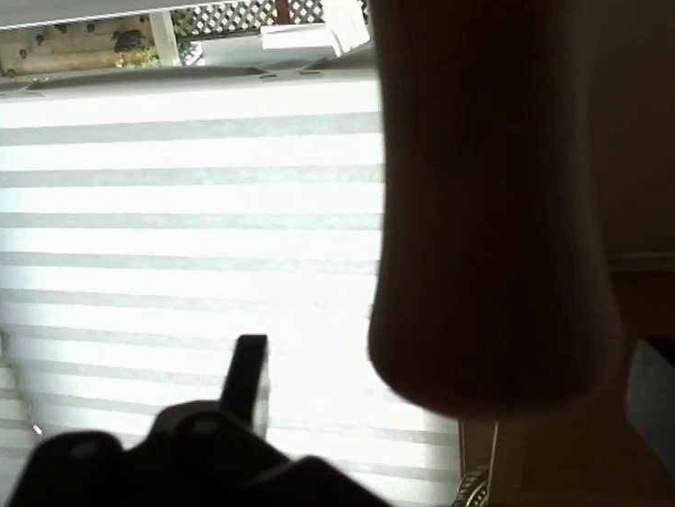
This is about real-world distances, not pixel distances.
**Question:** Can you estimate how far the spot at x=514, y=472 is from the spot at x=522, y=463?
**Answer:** About 0.010 m

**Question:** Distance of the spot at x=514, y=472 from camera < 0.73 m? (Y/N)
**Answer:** Y

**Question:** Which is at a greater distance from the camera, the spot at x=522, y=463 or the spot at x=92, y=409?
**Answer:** The spot at x=92, y=409

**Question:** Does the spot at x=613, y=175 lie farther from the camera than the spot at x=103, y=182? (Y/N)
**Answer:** N

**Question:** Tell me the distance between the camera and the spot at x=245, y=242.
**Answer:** About 0.768 m

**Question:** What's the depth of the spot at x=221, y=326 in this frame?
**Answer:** About 0.829 m

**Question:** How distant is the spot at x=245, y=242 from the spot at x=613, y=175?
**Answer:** About 0.393 m

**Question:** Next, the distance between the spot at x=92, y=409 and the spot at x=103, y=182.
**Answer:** About 0.368 m

